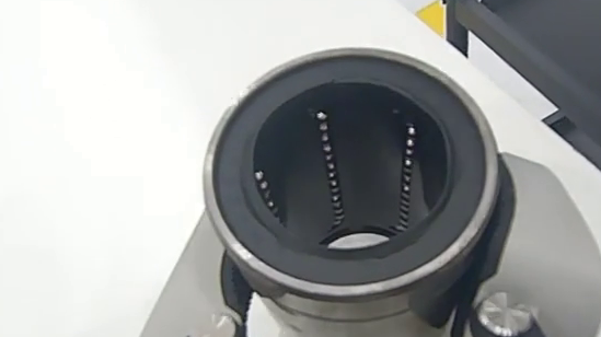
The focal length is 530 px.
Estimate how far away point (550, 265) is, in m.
0.089
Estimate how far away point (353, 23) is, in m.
0.216
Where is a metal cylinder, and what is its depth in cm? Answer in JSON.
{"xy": [351, 174], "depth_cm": 12.1}
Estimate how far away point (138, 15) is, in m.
0.238
